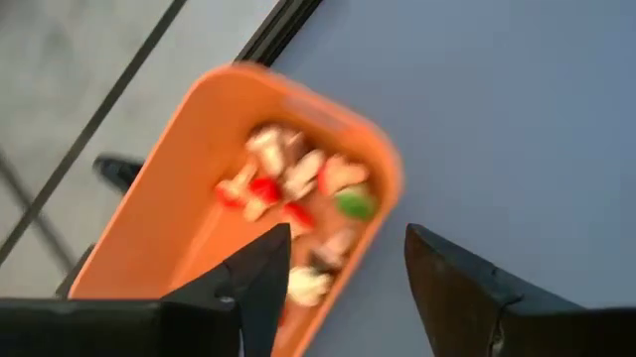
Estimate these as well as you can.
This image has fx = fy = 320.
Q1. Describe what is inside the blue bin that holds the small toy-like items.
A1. The bin holding the small items is orange, not blue, and it contains a pile of small red, white, brown and green pieces.

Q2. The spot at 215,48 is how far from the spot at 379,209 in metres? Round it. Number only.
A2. 1.25

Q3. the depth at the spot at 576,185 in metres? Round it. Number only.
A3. 0.21

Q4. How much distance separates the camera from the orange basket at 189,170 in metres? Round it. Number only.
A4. 0.23

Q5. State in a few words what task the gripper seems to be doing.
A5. Picking small items from a bin

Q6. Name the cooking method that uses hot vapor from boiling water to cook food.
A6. Steaming

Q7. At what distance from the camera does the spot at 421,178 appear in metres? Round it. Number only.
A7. 0.24

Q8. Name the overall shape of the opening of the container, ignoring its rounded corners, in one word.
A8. Rectangular

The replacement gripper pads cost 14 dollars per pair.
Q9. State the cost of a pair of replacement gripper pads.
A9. A pair of replacement gripper pads costs 14 dollars.

